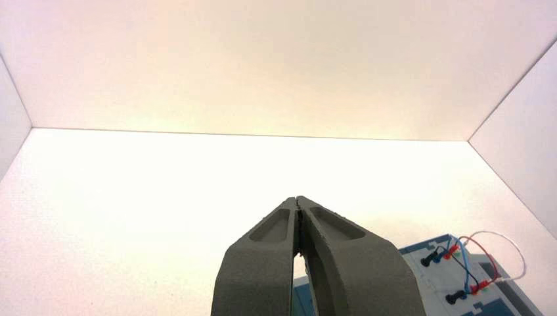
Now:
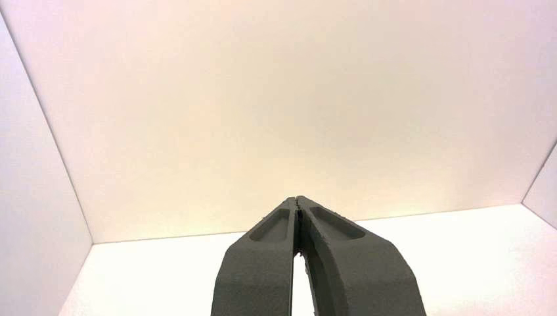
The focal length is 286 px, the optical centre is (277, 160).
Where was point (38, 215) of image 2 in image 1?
out of view
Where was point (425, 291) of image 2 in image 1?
[368, 204]
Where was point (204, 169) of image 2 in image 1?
[163, 58]
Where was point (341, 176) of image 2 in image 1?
[309, 89]
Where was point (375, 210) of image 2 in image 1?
[336, 130]
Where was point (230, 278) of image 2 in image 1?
on the gripper
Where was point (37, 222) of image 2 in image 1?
out of view
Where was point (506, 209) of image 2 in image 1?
[452, 145]
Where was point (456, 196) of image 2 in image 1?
[413, 127]
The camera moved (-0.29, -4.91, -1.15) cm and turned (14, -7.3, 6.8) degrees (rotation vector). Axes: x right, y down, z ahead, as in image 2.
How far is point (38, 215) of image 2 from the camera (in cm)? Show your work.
Same point in image 1: out of view, so can't triangulate
Estimated depth ≈ 45.2 cm
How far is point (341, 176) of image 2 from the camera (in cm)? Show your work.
Same point in image 1: (309, 89)
Lens distortion: small
Without the rotation = (309, 89) rotated by (-14, 7.3, -6.8) degrees = (341, 154)
Shift in y = 154 − 176 = -22 px
Pixels from centre = 154 − 160 = -6 px
Depth = (focal length × move down − pixels from centre × move ahead) / shift = (286 × (-4.91) − (-6) × (-1.15)) / (-22) = (-1404.26 − 6.9) / (-22) = -1411.16 / (-22) = 64.1 cm
